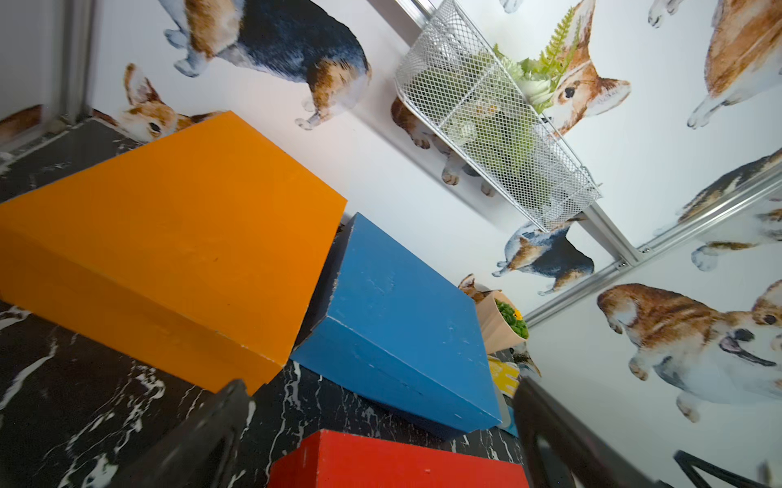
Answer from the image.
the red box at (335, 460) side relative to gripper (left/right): Left
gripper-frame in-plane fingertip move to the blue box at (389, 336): Right by 0.9 cm and down by 19.7 cm
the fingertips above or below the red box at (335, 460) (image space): Above
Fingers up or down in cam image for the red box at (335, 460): Down
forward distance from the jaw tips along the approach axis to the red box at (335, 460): 7.1 cm
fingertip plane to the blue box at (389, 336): 22.0 cm
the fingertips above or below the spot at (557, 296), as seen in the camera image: Below
